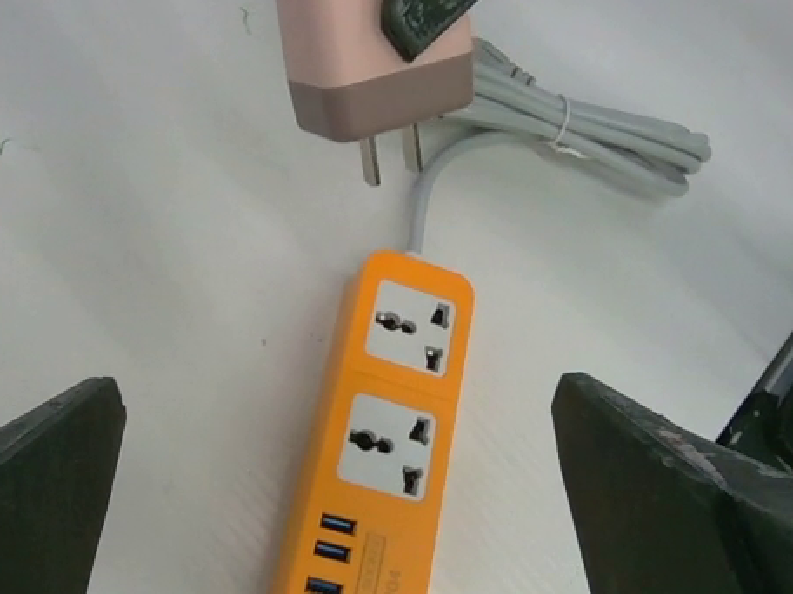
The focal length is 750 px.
the free white outlet at pixel 388,429 measured width = 1.3 in
the free white outlet at pixel 388,429 / the pale pink USB plug at pixel 364,94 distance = 5.8 in
camera depth of the free white outlet at pixel 388,429 = 11.0 in
distance from camera to the pale pink USB plug at pixel 364,94 = 6.5 in
